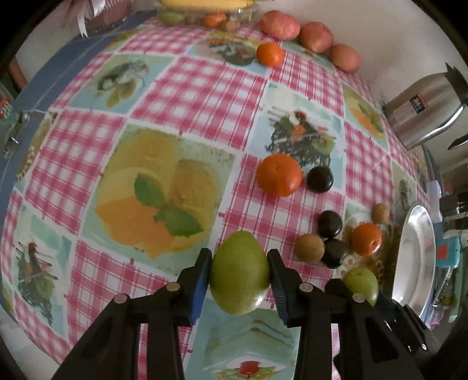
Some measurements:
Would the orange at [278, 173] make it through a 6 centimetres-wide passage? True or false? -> True.
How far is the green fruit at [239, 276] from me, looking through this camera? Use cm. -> Around 9.6 centimetres.
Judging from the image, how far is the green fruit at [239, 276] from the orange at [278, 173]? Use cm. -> Around 8.0 centimetres.
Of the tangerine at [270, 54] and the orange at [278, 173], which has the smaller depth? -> The orange.
